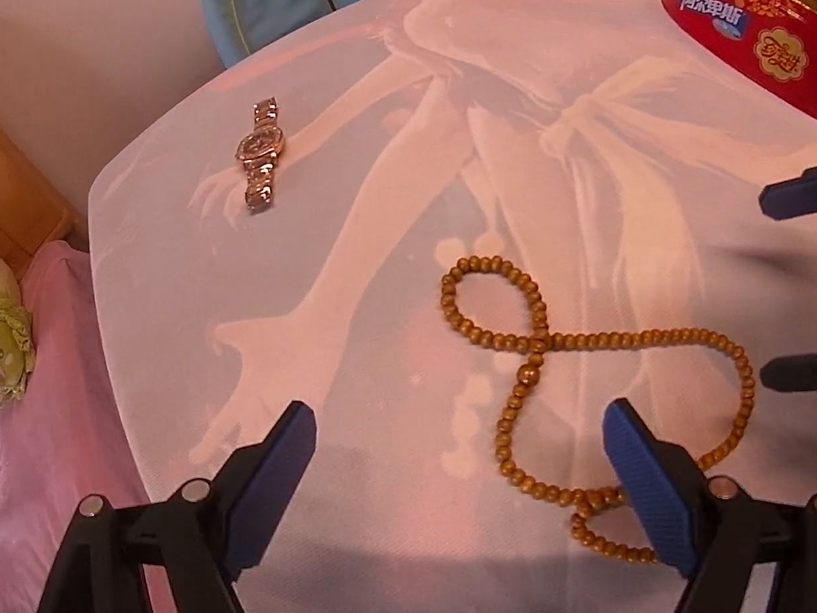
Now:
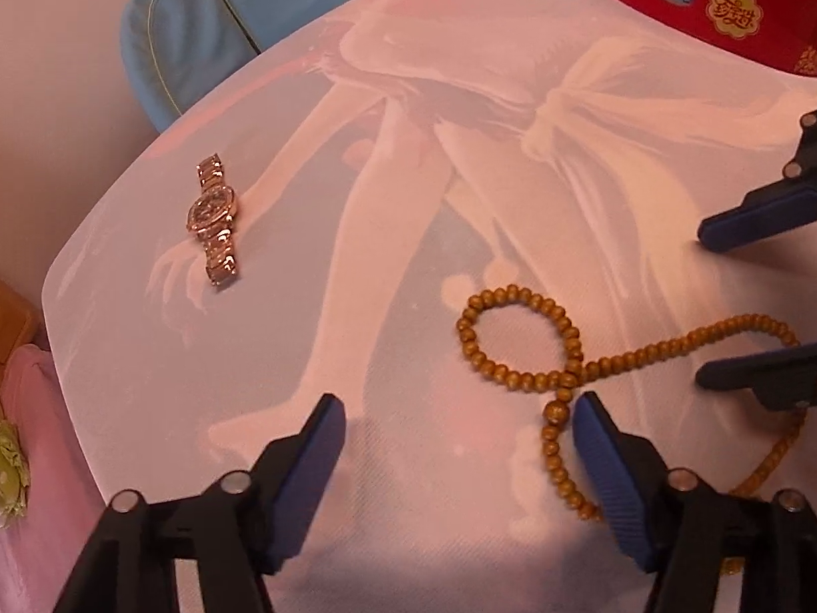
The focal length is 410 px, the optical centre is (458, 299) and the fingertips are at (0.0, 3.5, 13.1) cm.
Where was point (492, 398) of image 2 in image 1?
[454, 345]
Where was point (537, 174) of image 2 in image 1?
[546, 167]
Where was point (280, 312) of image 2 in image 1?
[300, 241]
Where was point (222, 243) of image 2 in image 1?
[263, 175]
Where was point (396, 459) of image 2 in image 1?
[362, 375]
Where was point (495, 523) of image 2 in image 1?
[430, 449]
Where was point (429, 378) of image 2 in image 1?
[407, 317]
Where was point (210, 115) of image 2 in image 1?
[275, 62]
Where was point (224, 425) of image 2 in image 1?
[230, 325]
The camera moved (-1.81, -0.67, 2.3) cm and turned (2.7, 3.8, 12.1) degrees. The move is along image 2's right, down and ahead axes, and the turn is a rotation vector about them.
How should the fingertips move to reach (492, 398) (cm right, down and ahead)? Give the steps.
Same point in image 1: (454, 345)
Lens distortion: small
Without the rotation = (454, 345) rotated by (-2.7, -3.8, -12.1) degrees = (439, 367)
Parallax in x = 439 - 492 = -53 px
Pixels from centre = 439 - 458 = -19 px
Depth = (focal length · move right - pixels from centre · move ahead) / parallax = (410 · (-1.81) - (-19) · 2.3) / (-53) = (-742.1 - (-43.7)) / (-53) = -698.4 / (-53) = 13.2 cm
Right of the camera = (x - centre x) · depth / focal length = (492 - 458) · 13.2 / 410 = 1.1 cm
Down from the camera = (y - centre y) · depth / focal length = (398 - 299) · 13.2 / 410 = 3.2 cm
From the fingertips = (right, down, depth) - fingertips = (1.1, 3.2, 13.2) - (0.0, 3.5, 13.1) = (1.1, -0.3, 0.1) cm
Would closing now pinch that exact spot? yes
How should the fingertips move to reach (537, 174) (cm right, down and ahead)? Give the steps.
Same point in image 1: (546, 167)
Lens distortion: small
Without the rotation = (546, 167) rotated by (-2.7, -3.8, -12.1) degrees = (490, 177)
Parallax in x = 490 - 537 = -47 px
Pixels from centre = 490 - 458 = 32 px
Depth = (focal length · move right - pixels from centre · move ahead) / parallax = (410 · (-1.81) - 32 · 2.3) / (-47) = (-742.1 - 73.6) / (-47) = -815.7 / (-47) = 17.4 cm
Right of the camera ≈ 3.5 cm
Down from the camera ≈ -5.5 cm
From the fingertips = (right, down, depth) - fingertips = (3.5, -5.5, 17.4) - (0.0, 3.5, 13.1) = (3.5, -9.0, 4.3) cm
Would closing now pinch that exact spot? no
